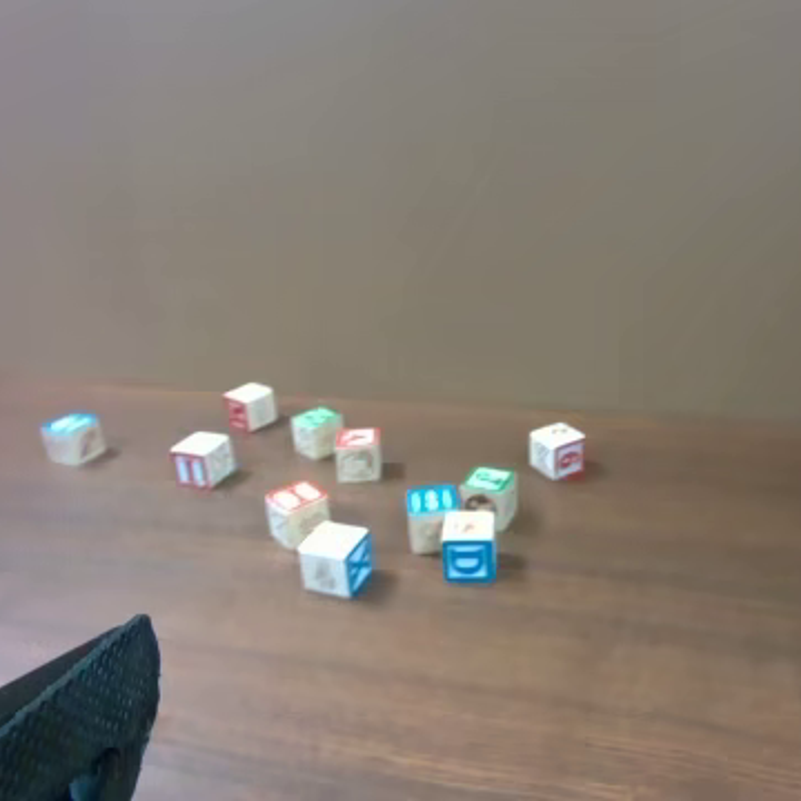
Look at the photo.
From the look of it, the cat cube at (205,459) is 52.5 cm from the camera.
From the image, the width of the cat cube at (205,459) is estimated at 4.3 cm.
The distance from the cat cube at (205,459) to the blue-faced cube at (72,434) is 12.9 cm.
